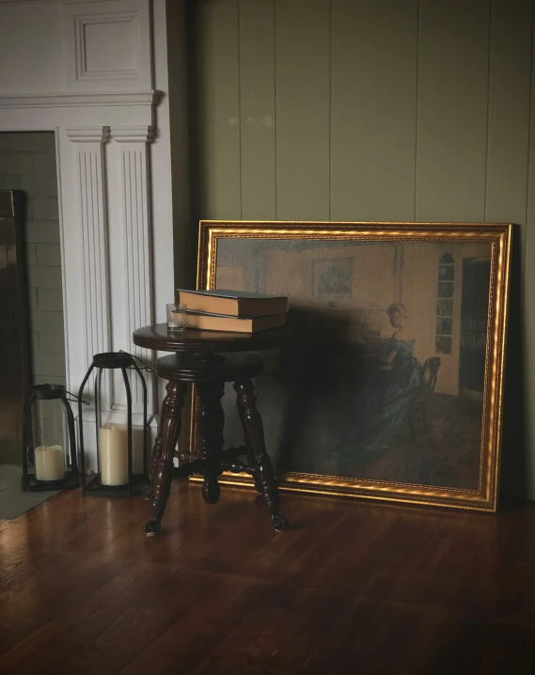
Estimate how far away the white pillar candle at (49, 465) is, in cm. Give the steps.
Edges: (49, 445), (49, 481)
Real size ≈ 14.9 cm
Size in pixels = 481 − 445 = 36 px
Focal length ≈ 860 px
Depth = focal length × real size ÷ size in pixels = 860 × 14.9 ÷ 36 = 355.9 cm
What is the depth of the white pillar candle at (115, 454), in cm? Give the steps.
Edges: (113, 422), (113, 486)
Real size ≈ 26.1 cm
Size in pixels = 486 − 422 = 64 px
Depth = focal length × real size ÷ size in pixels = 860 × 26.1 ÷ 64 = 350.7 cm
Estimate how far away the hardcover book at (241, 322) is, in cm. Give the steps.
Edges: (185, 321), (283, 324)
Real size ≈ 35.0 cm
Size in pixels = √((283 − 185)² + (324 − 321)²) = 98 px
Depth = focal length × real size ÷ size in pixels = 860 × 35.0 ÷ 98 = 307.1 cm
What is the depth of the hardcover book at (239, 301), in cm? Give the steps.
Edges: (178, 298), (287, 309)
Real size ≈ 39.1 cm
Size in pixels = √((287 − 178)² + (309 − 298)²) = 110 px
Depth = focal length × real size ÷ size in pixels = 860 × 39.1 ÷ 110 = 305.7 cm
